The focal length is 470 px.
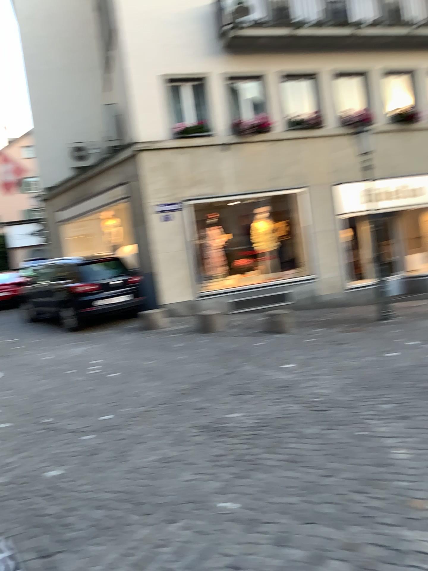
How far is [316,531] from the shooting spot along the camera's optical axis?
95.4 inches

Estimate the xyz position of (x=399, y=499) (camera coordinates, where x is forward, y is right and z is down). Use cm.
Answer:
(266, 104, 124)

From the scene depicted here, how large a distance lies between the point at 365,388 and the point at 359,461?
64.6 inches

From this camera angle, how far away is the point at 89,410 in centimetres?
477

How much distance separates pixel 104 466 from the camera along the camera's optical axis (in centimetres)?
346

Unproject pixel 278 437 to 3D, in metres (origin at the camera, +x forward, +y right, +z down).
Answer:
(3.70, 0.51, 1.24)

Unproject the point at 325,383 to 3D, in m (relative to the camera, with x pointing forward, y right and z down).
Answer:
(4.99, 1.18, 1.10)

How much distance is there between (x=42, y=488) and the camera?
3227 millimetres

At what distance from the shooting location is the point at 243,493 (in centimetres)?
288

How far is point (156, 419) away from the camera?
434 cm

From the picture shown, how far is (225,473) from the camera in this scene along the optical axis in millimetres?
3174

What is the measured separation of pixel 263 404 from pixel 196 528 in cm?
207

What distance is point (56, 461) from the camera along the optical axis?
12.0 feet

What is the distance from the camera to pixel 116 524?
2668 mm
